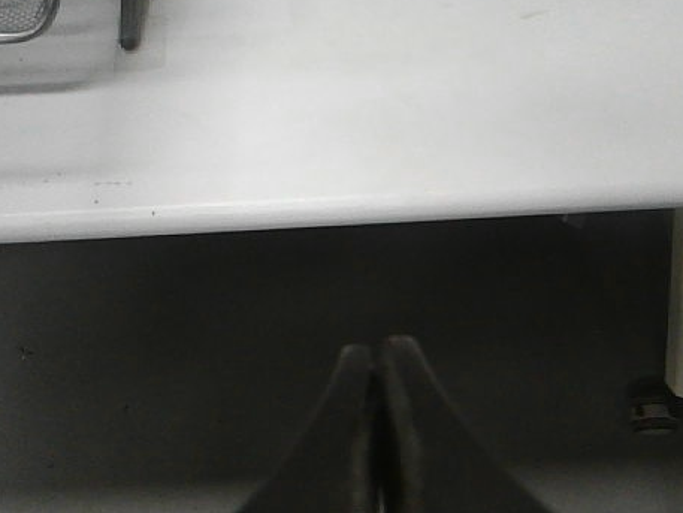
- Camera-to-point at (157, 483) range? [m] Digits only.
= 1.11
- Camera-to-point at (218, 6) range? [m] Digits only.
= 0.45
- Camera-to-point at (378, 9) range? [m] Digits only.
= 0.44
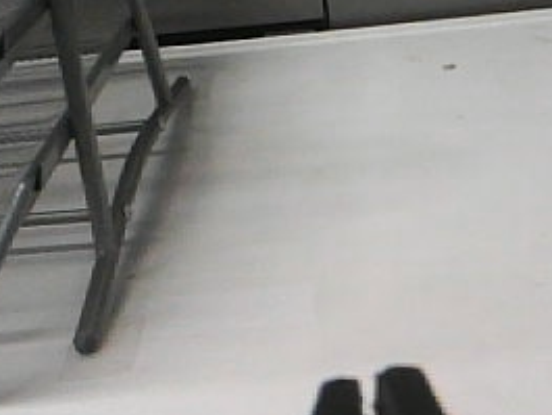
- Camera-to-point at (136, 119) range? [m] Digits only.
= 0.61
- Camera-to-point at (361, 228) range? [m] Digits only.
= 0.50
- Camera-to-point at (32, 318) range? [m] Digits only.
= 0.48
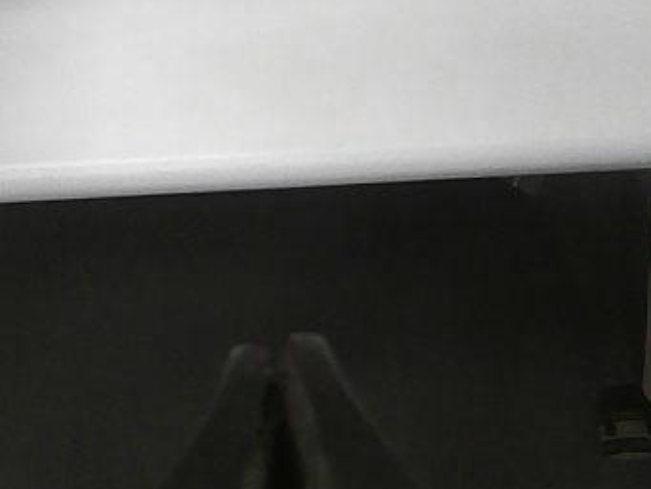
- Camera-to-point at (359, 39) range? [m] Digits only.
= 0.42
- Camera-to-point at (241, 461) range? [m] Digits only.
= 0.09
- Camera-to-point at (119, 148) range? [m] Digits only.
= 0.40
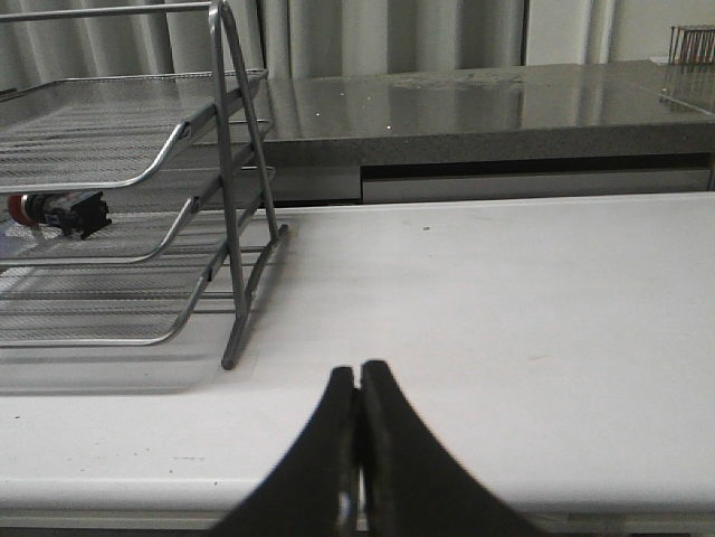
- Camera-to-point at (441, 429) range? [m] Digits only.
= 0.37
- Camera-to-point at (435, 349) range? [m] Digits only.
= 0.45
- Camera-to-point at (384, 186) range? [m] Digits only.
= 0.75
